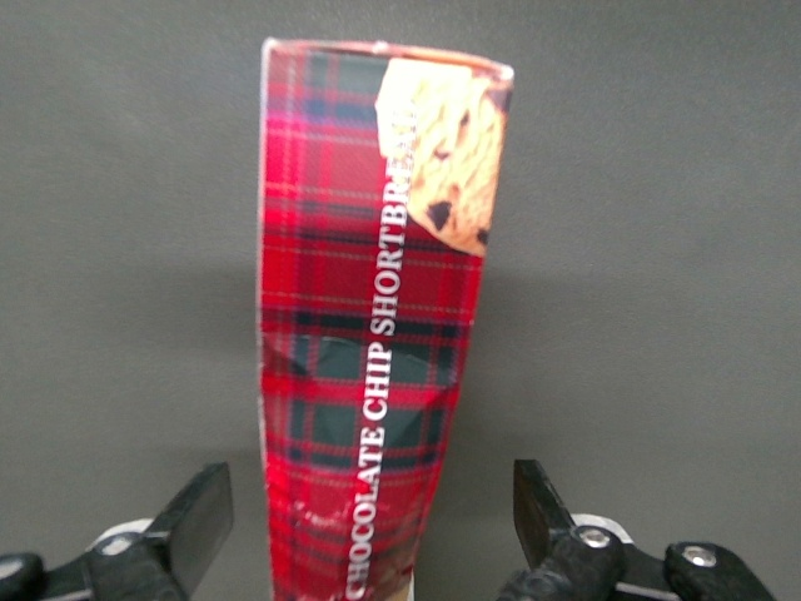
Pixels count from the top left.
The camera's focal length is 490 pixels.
1. In gripper coordinates, how is the box at (371, 288) offset from the fingertips? Measure in meters.
Right 0.005 m / up 0.067 m / back 0.060 m
